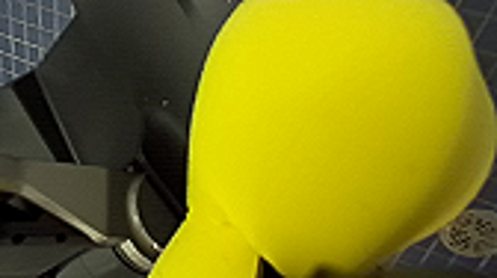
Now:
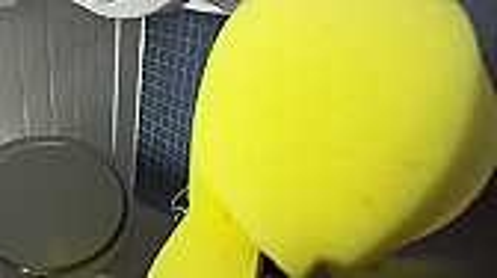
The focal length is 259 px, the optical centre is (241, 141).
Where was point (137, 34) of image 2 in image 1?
out of view
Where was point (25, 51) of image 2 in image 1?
out of view
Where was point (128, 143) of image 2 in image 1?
out of view
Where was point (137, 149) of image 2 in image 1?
out of view
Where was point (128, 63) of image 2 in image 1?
out of view
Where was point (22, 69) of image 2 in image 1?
out of view
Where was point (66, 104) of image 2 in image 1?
out of view
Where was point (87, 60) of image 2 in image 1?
out of view
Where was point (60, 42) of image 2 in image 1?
out of view
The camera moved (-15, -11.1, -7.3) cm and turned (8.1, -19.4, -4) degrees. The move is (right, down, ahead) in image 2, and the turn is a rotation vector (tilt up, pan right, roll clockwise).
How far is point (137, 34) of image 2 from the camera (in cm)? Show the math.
Same point in image 1: out of view, so can't triangulate
Estimated depth ≈ 106.9 cm
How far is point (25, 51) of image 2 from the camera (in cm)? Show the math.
Same point in image 1: out of view, so can't triangulate
Estimated depth ≈ 79.6 cm
